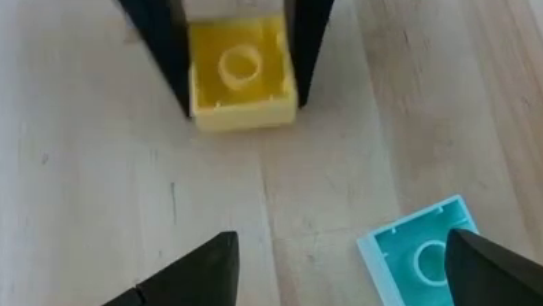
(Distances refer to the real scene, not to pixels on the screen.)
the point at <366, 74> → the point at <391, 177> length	41 millimetres.
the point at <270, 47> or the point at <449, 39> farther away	The point at <449, 39>.
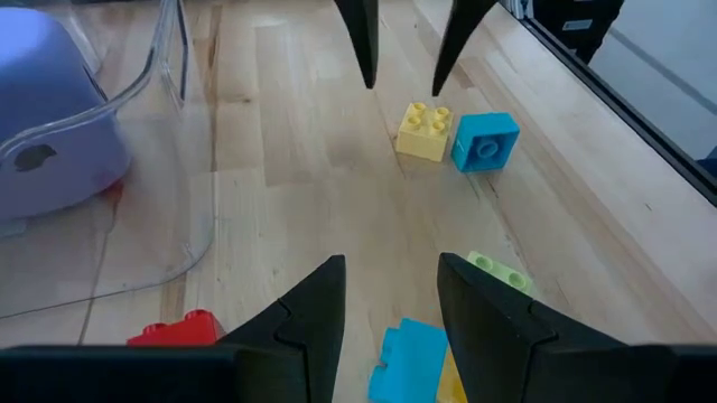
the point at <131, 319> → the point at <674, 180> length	333 millimetres.
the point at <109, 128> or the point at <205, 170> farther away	The point at <205, 170>.
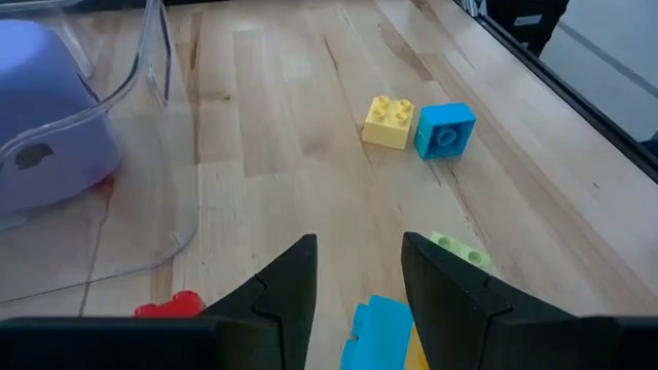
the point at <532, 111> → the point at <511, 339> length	276 millimetres.
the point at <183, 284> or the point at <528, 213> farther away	The point at <528, 213>.
